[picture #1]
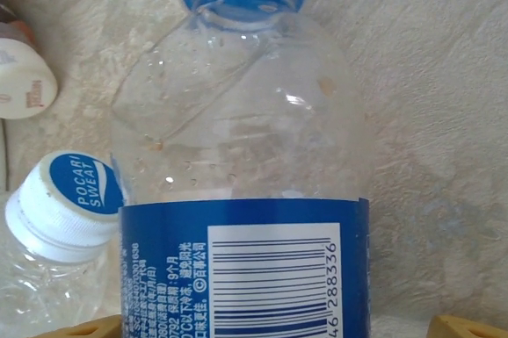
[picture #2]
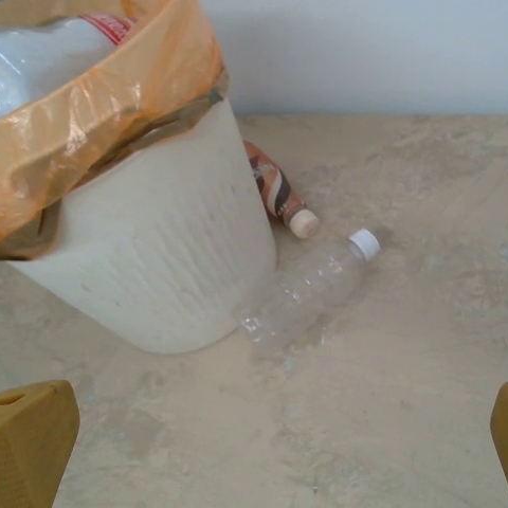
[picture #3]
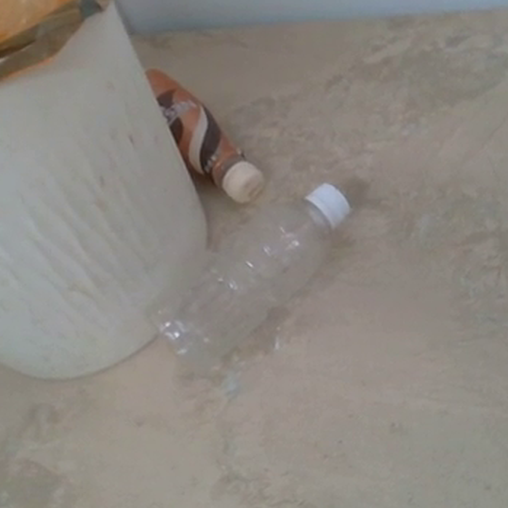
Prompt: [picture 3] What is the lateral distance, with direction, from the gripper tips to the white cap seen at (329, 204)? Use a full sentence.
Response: The horizontal offset in the image from the tool tip to the white cap seen at (329, 204) is 2.6 inches right.

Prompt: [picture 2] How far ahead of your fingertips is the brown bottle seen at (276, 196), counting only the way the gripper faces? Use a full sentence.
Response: The forward distance from the fingertips along the gripper's pointing direction to the brown bottle seen at (276, 196) is 16.2 inches.

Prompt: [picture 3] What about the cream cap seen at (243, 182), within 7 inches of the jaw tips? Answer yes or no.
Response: No

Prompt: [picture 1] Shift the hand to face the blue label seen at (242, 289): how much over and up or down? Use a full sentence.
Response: The sideways and vertical offset from the gripper's axis to the blue label seen at (242, 289) is 0.2 inches left and 1.5 inches up.

